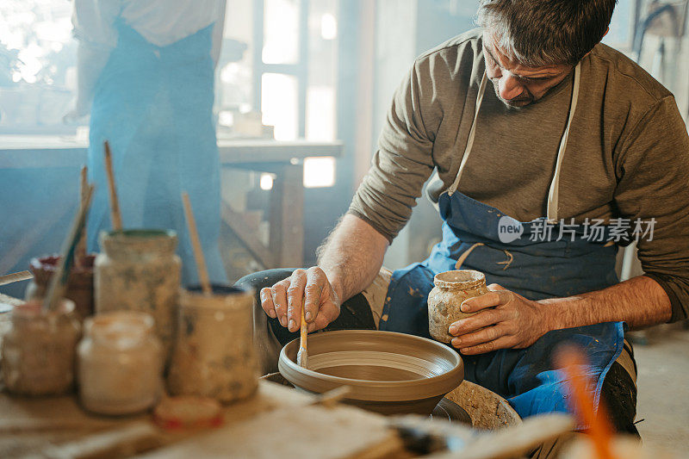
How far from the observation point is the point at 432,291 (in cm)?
144

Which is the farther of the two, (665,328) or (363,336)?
(665,328)

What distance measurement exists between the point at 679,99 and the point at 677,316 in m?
2.20

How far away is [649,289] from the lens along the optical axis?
5.30 ft

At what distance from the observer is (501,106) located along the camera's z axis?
1703 mm

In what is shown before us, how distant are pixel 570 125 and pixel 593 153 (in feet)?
0.33

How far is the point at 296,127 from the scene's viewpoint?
457 centimetres

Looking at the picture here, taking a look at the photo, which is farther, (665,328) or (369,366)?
(665,328)

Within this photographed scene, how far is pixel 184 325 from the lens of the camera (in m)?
0.69

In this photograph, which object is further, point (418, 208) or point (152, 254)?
point (418, 208)

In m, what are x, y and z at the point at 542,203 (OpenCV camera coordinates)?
(0.56, -0.07, 1.70)

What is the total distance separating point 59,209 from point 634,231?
2.48m

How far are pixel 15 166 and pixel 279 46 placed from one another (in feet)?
7.89

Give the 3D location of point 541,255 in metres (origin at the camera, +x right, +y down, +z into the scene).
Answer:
(0.55, 0.07, 1.69)

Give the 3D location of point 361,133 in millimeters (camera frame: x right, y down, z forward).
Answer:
(132, -759, 4746)

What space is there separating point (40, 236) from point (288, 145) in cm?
130

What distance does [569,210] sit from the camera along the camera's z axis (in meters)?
1.66

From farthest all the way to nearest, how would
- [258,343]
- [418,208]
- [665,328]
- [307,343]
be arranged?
[418,208] > [665,328] > [258,343] > [307,343]

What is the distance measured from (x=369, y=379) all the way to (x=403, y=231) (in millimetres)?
2967

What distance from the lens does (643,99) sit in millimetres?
1564

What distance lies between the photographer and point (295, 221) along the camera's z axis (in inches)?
142

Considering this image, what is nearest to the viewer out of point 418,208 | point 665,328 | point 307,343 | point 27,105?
point 307,343

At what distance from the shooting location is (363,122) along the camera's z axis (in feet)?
15.5
